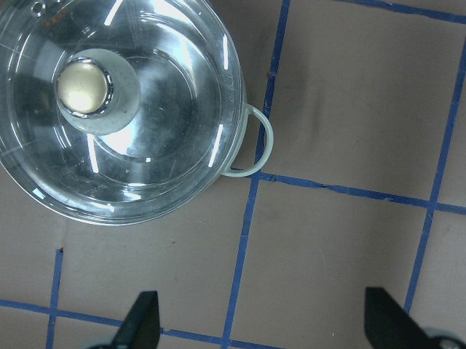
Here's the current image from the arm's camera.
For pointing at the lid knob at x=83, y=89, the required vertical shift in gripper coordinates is up.
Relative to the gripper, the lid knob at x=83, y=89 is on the left.
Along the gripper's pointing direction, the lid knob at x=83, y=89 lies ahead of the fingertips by 10 centimeters.
